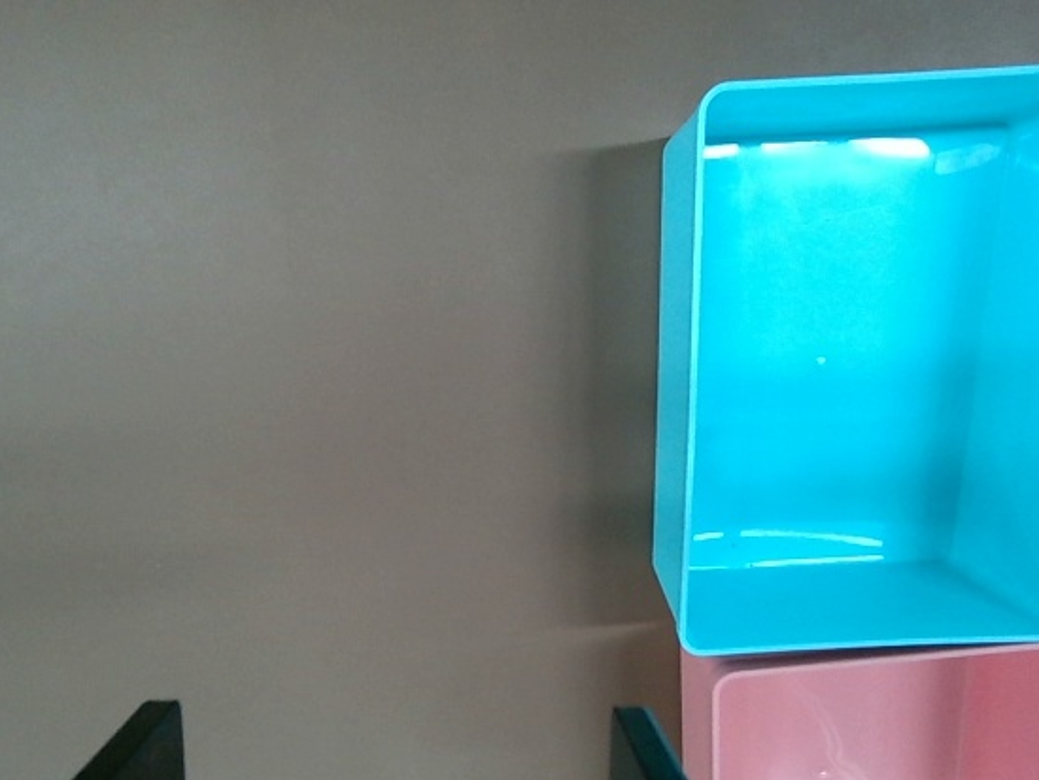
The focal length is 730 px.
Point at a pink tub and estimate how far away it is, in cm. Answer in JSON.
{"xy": [920, 746], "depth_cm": 56.6}
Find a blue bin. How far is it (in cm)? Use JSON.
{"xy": [852, 491], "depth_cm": 51.4}
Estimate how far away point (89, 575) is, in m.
0.523
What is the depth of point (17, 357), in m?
0.485
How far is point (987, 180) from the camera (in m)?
0.462
